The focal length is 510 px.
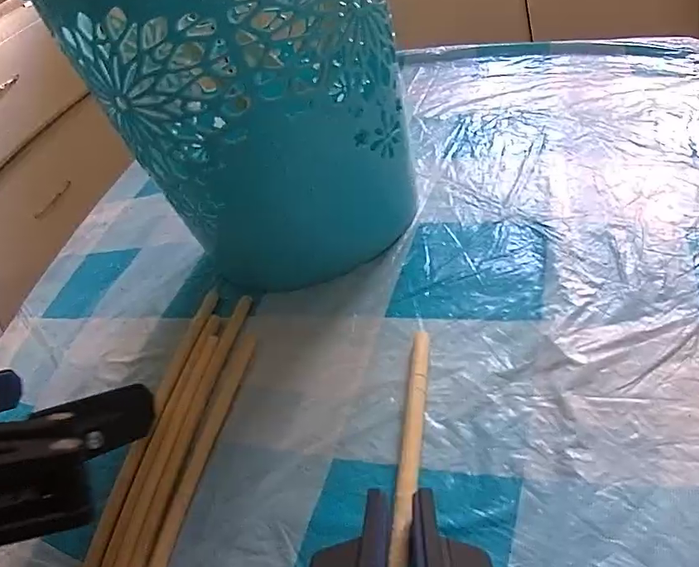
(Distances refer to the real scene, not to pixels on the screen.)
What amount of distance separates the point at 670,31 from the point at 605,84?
2.670 ft

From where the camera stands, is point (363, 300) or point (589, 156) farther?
point (589, 156)

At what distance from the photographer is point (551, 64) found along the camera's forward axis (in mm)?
314

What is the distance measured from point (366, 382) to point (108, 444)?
85mm

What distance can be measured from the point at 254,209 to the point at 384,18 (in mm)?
86

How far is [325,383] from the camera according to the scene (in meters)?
0.168

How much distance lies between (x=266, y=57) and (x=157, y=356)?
13.0 cm

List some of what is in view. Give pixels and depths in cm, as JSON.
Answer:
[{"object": "single chopstick", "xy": [412, 408], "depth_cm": 14.9}, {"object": "teal basket", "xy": [253, 102], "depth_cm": 15.4}]

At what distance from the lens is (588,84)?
28.2 cm

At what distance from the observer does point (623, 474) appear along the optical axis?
0.367 feet

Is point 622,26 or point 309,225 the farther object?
point 622,26

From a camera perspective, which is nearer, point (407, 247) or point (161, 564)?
point (161, 564)

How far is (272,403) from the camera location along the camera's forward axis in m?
0.168

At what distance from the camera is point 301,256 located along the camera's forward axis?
20.0cm

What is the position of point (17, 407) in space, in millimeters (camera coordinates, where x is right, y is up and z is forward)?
(-174, -54, 219)

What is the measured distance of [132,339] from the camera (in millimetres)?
224

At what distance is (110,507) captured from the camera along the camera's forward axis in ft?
0.492

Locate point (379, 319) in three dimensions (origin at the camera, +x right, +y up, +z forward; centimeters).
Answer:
(1.1, -1.3, 18.4)
